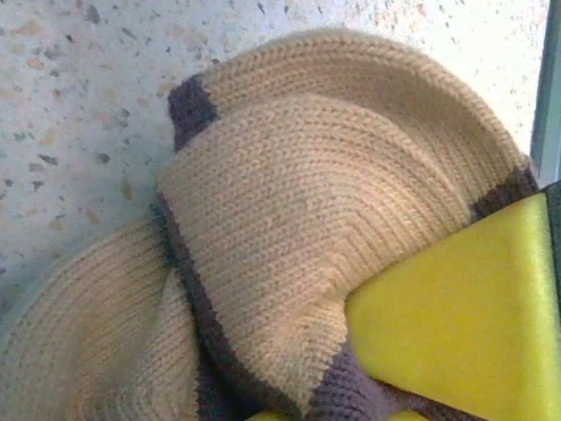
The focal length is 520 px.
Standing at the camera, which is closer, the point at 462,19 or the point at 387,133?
the point at 387,133

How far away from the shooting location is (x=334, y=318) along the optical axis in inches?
3.09

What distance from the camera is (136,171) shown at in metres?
0.100

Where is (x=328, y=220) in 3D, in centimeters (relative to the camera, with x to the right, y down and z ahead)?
(0.7, 0.2, 7.7)

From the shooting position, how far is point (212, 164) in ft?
0.260

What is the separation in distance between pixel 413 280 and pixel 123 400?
4.8 cm

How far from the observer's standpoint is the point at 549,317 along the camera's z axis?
66 mm

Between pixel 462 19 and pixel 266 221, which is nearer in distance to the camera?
pixel 266 221

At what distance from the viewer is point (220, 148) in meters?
0.079

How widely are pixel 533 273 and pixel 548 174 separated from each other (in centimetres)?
24.4

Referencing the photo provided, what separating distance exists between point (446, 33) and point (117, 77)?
14.4 cm

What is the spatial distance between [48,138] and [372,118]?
0.053 m

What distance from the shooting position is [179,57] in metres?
0.110

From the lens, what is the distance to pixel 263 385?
0.076m

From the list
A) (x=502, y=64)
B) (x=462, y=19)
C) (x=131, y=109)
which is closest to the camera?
(x=131, y=109)

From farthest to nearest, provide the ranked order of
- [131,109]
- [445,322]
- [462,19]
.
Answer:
[462,19]
[131,109]
[445,322]

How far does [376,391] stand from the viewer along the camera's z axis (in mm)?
77

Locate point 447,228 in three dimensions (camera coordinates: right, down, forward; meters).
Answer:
(0.027, 0.003, 0.080)

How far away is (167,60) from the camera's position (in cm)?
10.8

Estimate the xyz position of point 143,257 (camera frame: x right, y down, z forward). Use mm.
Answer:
(-23, 8, 88)

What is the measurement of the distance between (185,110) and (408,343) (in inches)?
1.98

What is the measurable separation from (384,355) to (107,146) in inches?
2.40

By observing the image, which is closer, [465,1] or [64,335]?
[64,335]
